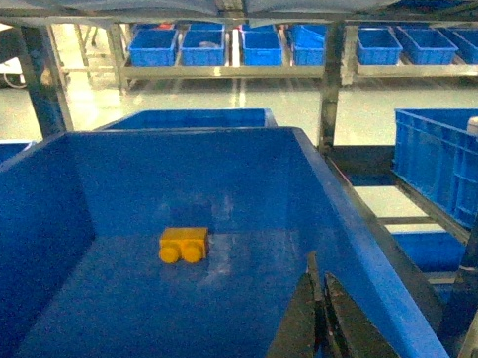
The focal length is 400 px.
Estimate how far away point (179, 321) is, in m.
0.456
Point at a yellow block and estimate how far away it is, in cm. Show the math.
Pixel: (184, 245)
Opposite edges: (159, 245), (206, 245)
Apparent size = 206 - 159 = 47 px
Actual size ~ 6.7 cm
Depth = focal length * actual size / apparent size = 400 * 6.7 / 47 = 57.0 cm
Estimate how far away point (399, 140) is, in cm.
100.0
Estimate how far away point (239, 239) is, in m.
0.617
